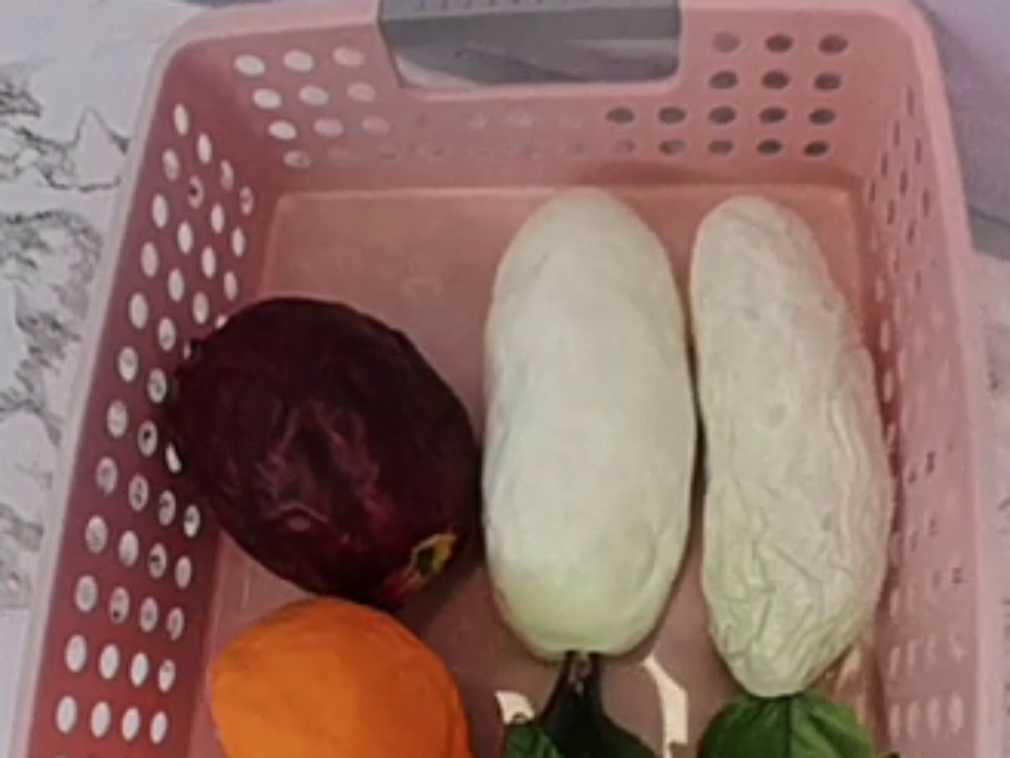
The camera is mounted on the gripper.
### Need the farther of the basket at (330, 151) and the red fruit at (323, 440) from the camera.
The basket is more distant.

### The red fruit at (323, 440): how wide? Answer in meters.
0.065 m or so.

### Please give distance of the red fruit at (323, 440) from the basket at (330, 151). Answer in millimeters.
It's about 115 mm.

